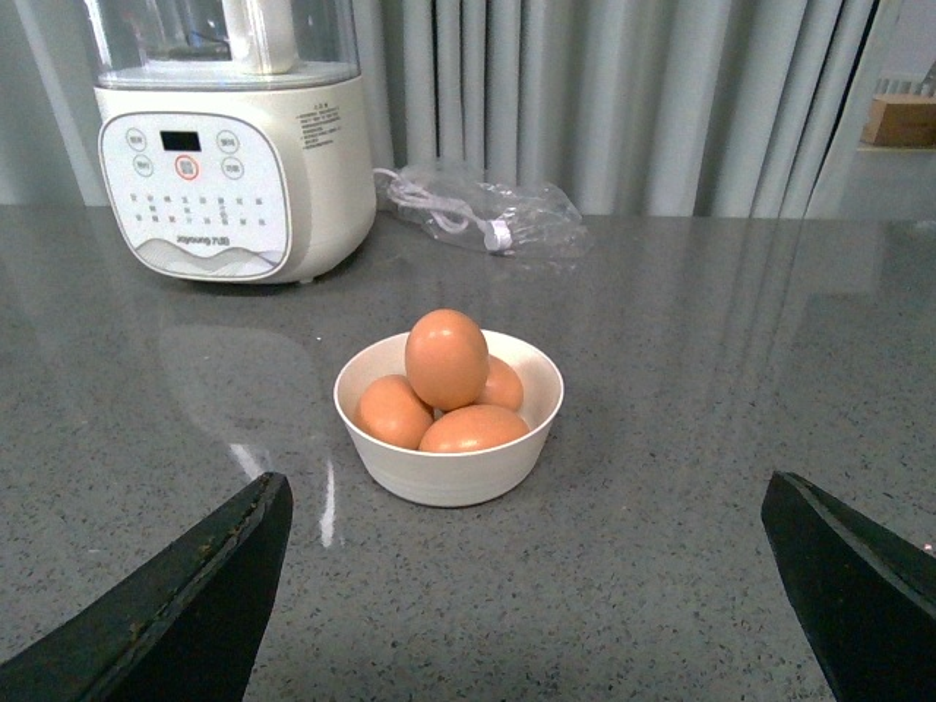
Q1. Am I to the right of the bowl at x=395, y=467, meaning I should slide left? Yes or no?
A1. Yes

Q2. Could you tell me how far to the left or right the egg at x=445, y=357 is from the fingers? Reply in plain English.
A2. Relative to the jaws, the side-to-side position of the egg at x=445, y=357 is 2.0 centimeters left.

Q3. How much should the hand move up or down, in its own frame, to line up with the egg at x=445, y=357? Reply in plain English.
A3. The up/down offset of the egg at x=445, y=357 from the tool axis, in gripper coordinates, is 7.0 centimeters down.

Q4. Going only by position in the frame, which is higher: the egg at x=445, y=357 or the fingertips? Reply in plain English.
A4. In the frame, the egg at x=445, y=357 appears higher than the fingertips.

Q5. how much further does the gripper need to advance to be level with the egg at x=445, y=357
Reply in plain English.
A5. The forward distance from the fingertips along the tool axis to the egg at x=445, y=357 is 16.7 centimeters.

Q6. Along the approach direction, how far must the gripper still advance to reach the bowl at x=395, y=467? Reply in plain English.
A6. Along the gripper's pointing direction, the bowl at x=395, y=467 lies ahead of the fingertips by 13.5 centimeters.

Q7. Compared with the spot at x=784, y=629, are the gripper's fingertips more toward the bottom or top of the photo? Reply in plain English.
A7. The gripper's fingertips are nearer the top of the photo than the spot at x=784, y=629.

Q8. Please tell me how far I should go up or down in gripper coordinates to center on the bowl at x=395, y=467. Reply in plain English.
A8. For the arm to point straight at the bowl at x=395, y=467, its up/down shift in the end effector's frame is 11.1 centimeters down.

